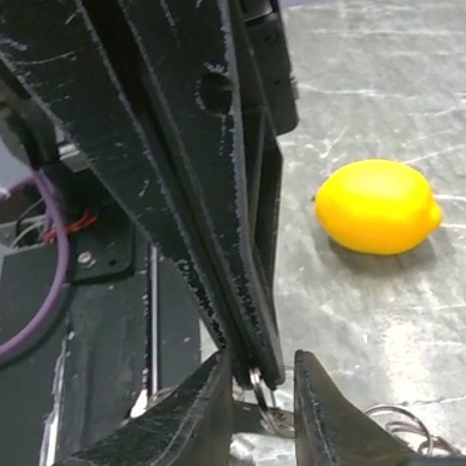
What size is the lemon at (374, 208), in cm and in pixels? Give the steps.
True size ≈ 8.0 cm
Endpoints: (326, 233), (428, 182)
Apparent size = √((428 - 326)² + (233 - 182)²) = 114 px
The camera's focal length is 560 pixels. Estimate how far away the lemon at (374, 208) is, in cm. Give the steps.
Distance from the camera = focal length × true size / apparent size = 560 × 8.0 / 114 = 39.3 cm
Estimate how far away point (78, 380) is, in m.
0.394
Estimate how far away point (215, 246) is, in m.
0.136
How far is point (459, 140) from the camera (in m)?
0.477
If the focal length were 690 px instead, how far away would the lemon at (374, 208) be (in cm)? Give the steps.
Distance from the camera = focal length × true size / apparent size = 690 × 8.0 / 114 = 48.4 cm
